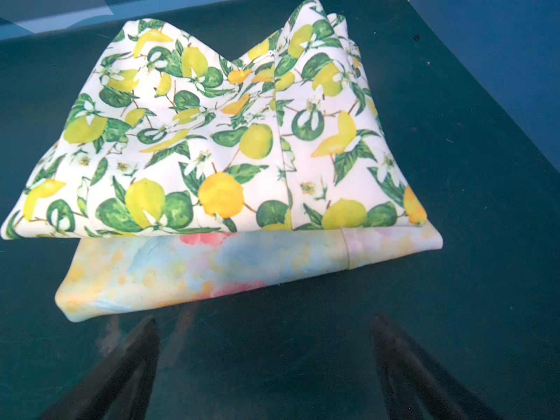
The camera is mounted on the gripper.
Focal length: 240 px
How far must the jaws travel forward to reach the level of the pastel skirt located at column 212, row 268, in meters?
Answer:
0.042 m.
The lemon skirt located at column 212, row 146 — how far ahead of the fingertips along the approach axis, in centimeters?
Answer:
7.2 cm.
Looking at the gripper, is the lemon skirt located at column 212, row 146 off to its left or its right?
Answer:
Left.
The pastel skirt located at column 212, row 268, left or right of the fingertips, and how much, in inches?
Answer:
1.0 in to the left.
